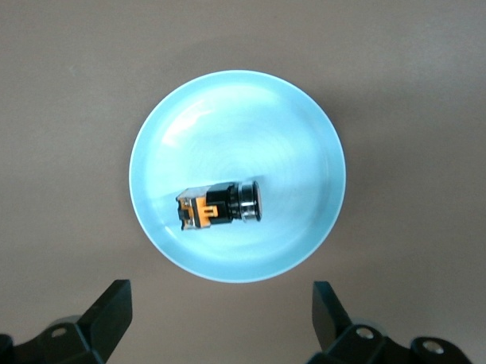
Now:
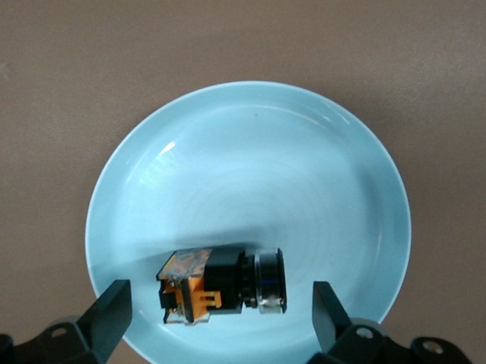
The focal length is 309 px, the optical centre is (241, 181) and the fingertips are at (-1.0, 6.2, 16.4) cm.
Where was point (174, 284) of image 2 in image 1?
[187, 203]
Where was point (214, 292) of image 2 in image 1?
[212, 207]
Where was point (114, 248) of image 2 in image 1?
[148, 187]
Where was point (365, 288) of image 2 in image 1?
[319, 212]
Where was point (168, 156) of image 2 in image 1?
[181, 124]
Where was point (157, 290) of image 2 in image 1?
[176, 209]
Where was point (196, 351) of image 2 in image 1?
[204, 258]
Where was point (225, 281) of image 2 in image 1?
[219, 200]
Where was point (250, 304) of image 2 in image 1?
[237, 216]
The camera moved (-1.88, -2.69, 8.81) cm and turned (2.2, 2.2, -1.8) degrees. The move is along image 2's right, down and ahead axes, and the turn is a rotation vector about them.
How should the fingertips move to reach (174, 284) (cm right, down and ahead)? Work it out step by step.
Match in image 1: (187, 203)
Lens distortion: small
Without the rotation = (187, 203) rotated by (-2.2, -2.2, 1.8) degrees = (174, 213)
Parallax in y = 213 - 284 = -71 px
Pixels from centre = 213 - 181 = 32 px
Depth = (focal length * move down - pixels from centre * move ahead) / parallax = (309 * (-2.69) - 32 * 8.81) / (-71) = (-831.21 - 281.92) / (-71) = -1113.13 / (-71) = 15.7 cm
Right of the camera = (x - centre x) * depth / focal length = (174 - 241) * 15.7 / 309 = -3.4 cm
Down from the camera = (y - centre y) * depth / focal length = (284 - 181) * 15.7 / 309 = 5.2 cm
Offset = (right, down, depth) - fingertips = (-3.4, 5.2, 15.7) - (-1.0, 6.2, 16.4) = (-2.4, -1.0, -0.7) cm
Between the fingers? maybe
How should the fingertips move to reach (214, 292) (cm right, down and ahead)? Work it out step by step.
Match in image 1: (212, 207)
Lens distortion: small
Without the rotation = (212, 207) rotated by (-2.2, -2.2, 1.8) degrees = (199, 218)
Parallax in y = 218 - 292 = -74 px
Pixels from centre = 218 - 181 = 37 px
Depth = (focal length * move down - pixels from centre * move ahead) / parallax = (309 * (-2.69) - 37 * 8.81) / (-74) = (-831.21 - 325.97) / (-74) = -1157.18 / (-74) = 15.6 cm
Right of the camera = (x - centre x) * depth / focal length = (214 - 241) * 15.6 / 309 = -1.4 cm
Down from the camera = (y - centre y) * depth / focal length = (292 - 181) * 15.6 / 309 = 5.6 cm
Offset = (right, down, depth) - fingertips = (-1.4, 5.6, 15.6) - (-1.0, 6.2, 16.4) = (-0.4, -0.6, -0.8) cm
Between the fingers? yes
